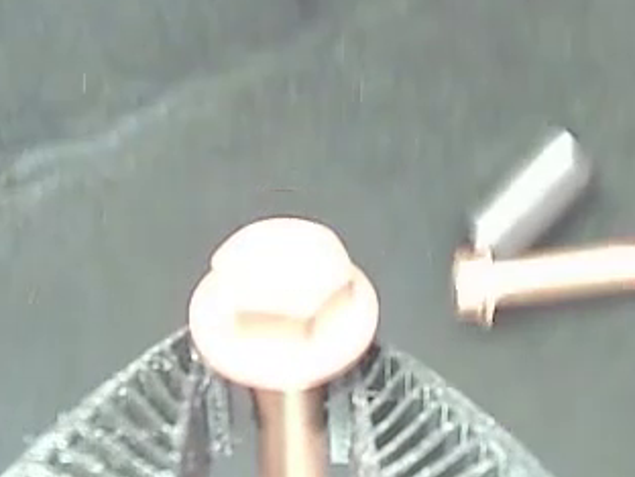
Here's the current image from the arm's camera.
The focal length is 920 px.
From the camera's point of view, is the loose bolt at x=587, y=274 or pixel x=450, y=439 farther away? The loose bolt at x=587, y=274 is the more distant one.
From the camera's point of view, is pixel x=558, y=445 or pixel x=285, y=329 farther away? Pixel x=558, y=445 is the more distant one.
From the camera's point of view, is pixel x=302, y=268 or pixel x=493, y=80 farther away? Pixel x=493, y=80 is the more distant one.
Give the depth of the loose sleeve at x=528, y=186 relative to the camera. Depth: 25.8 cm.
